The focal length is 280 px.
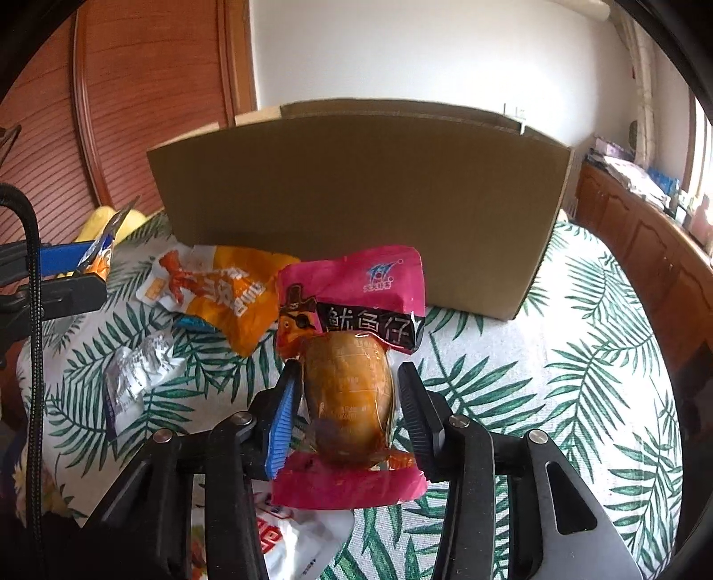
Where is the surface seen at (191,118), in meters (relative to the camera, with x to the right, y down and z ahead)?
(-0.593, -0.675, 0.756)

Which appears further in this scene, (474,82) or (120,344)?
(474,82)

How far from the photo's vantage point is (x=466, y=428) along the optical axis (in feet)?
0.22

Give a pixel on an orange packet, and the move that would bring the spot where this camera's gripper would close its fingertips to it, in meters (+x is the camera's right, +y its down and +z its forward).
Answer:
[223, 289], offset (-0.080, -0.041, 0.031)

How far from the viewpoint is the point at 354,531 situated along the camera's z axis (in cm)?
8.2

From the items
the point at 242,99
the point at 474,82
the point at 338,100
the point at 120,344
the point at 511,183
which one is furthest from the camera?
the point at 242,99

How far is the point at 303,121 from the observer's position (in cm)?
11.7

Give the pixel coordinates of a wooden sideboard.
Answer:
[646, 240]

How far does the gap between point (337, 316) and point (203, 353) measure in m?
0.10

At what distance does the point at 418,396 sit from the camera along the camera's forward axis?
8.3 cm

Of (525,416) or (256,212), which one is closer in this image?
(525,416)

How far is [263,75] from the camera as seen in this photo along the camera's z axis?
4.842ft

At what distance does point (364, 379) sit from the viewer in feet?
0.29

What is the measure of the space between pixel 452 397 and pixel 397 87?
189.1 centimetres

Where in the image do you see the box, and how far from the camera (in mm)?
(356,201), 143 mm

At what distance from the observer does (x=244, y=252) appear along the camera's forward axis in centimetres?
17.4

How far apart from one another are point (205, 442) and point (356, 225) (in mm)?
131

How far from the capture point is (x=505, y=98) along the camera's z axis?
1.19m

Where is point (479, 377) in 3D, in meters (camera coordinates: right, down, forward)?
(0.073, 0.045, 0.136)

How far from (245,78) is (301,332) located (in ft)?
7.02

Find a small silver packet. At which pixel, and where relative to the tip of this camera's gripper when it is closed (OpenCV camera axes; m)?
(138, 370), offset (-0.127, 0.008, -0.004)
